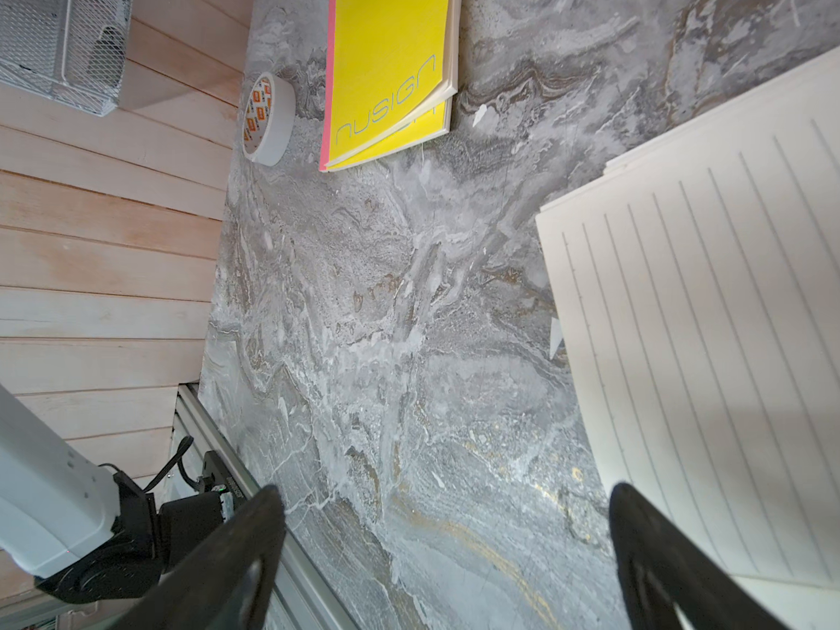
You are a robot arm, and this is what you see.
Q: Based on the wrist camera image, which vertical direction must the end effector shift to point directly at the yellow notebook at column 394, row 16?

up

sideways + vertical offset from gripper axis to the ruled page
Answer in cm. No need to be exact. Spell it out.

right ten centimetres; up five centimetres

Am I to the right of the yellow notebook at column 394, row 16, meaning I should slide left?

yes

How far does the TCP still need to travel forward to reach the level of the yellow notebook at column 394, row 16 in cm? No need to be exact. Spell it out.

twenty-six centimetres

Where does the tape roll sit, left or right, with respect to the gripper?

left

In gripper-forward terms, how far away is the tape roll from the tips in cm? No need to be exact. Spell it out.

thirty-eight centimetres

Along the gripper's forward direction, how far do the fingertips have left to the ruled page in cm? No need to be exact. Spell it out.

four centimetres

